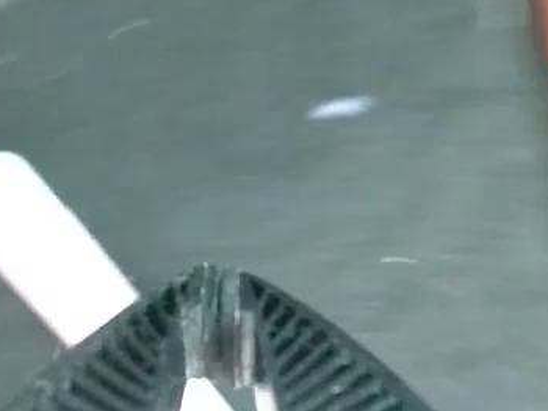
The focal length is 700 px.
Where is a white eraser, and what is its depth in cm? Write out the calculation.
Position in the image: (30, 237)
Endpoints: (0, 274), (71, 213)
Span in pixels = sqrt((71 - 0)**2 + (274 - 213)**2) = 94 px
True span ~ 2.0 cm
Depth = focal length * true span / span in pixels = 700 * 2.0 / 94 = 14.9 cm
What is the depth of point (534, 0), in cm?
14.3
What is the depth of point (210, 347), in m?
0.125
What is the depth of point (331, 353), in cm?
11.0
